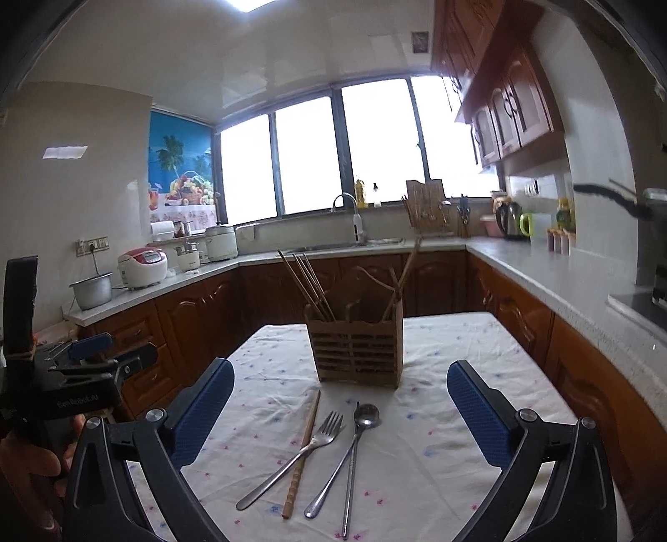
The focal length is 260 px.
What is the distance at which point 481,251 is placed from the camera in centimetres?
97.3

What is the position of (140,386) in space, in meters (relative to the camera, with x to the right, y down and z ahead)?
(-0.911, 0.461, 0.854)

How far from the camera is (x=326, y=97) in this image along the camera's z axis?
186.9cm

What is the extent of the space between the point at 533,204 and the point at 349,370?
64.10 inches

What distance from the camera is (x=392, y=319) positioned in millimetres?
358

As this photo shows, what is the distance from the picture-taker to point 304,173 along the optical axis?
6.966 feet

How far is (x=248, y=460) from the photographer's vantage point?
0.26 m

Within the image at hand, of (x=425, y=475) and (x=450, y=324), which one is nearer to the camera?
(x=425, y=475)

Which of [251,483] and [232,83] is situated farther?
[232,83]

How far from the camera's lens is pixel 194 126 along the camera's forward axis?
1.86 m

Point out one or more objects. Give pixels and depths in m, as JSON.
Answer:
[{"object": "slatted wooden utensil holder", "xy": [357, 355], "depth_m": 0.396}, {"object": "wooden chopstick", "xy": [297, 475], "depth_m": 0.232}, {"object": "metal chopstick", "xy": [352, 471], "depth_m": 0.235}, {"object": "cloth-covered table", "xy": [438, 438], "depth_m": 0.263}]

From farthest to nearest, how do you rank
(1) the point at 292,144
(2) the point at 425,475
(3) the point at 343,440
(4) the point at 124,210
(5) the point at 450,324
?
1. (1) the point at 292,144
2. (4) the point at 124,210
3. (5) the point at 450,324
4. (3) the point at 343,440
5. (2) the point at 425,475

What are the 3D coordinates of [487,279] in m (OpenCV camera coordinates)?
(0.582, -0.028, 0.886)

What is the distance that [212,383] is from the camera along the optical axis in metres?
0.09

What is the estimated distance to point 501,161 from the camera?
3.716ft

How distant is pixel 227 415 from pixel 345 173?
2.03 meters

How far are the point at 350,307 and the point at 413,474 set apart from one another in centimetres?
25.3

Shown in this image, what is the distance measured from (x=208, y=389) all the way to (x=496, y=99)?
5.095 ft
